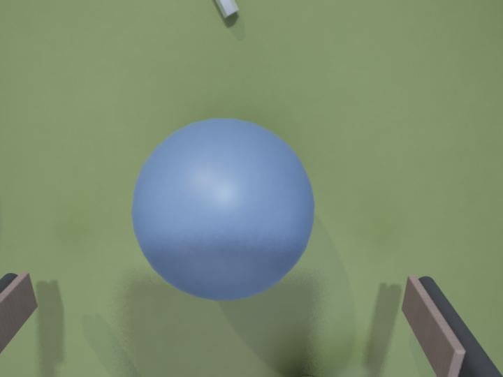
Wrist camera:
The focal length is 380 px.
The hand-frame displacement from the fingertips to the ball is 0.4 cm right, 3.7 cm up and 2.5 cm back.
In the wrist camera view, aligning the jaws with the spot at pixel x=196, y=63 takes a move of 0.5 cm left and 6.0 cm up.
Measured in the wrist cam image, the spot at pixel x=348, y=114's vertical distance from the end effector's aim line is 4.6 cm up.
